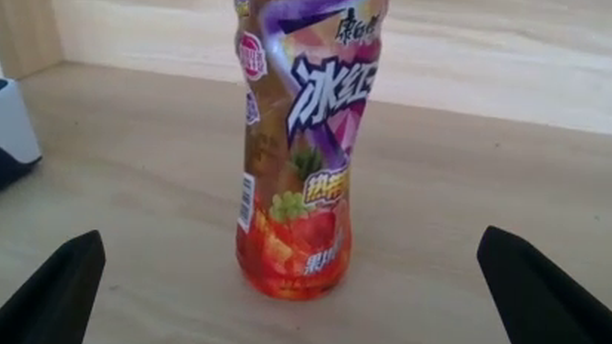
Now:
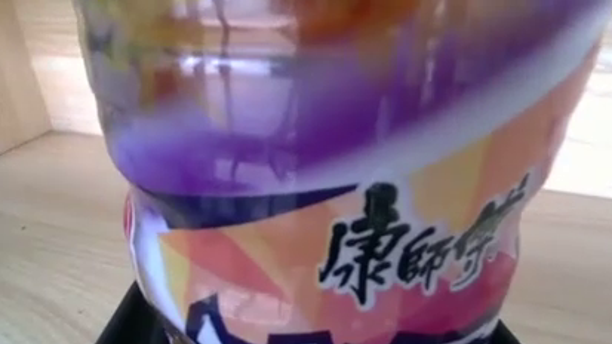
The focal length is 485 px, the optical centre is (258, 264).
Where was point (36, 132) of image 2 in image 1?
[52, 61]
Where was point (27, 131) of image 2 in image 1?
[46, 59]
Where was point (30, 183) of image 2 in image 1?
[66, 95]
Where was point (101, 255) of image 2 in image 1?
[145, 139]
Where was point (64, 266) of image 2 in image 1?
[119, 144]
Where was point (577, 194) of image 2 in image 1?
[466, 112]
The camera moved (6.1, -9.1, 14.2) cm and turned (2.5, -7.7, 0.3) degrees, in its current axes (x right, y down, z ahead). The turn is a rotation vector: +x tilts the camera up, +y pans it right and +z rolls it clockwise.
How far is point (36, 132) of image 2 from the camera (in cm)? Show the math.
Same point in image 1: (52, 61)
Lens distortion: small
With the camera's turn undone = (52, 61) rotated by (-2.5, 7.7, -0.3) degrees = (127, 95)
Parallax in x = 127 - 36 = 91 px
Pixels from centre = 127 - 258 = -131 px
Depth = (focal length * move right - pixels from centre * move ahead) / parallax = (485 * 6.1 - (-131) * 14.2) / 91 = (2958.5 - (-1860.2)) / 91 = 4818.7 / 91 = 53.0 cm
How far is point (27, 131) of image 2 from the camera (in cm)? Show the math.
Same point in image 1: (46, 59)
Lens distortion: small
With the camera's turn undone = (46, 59) rotated by (-2.5, 7.7, -0.3) degrees = (122, 93)
Parallax in x = 122 - 27 = 95 px
Pixels from centre = 122 - 258 = -136 px
Depth = (focal length * move right - pixels from centre * move ahead) / parallax = (485 * 6.1 - (-136) * 14.2) / 95 = (2958.5 - (-1931.2)) / 95 = 4889.7 / 95 = 51.5 cm
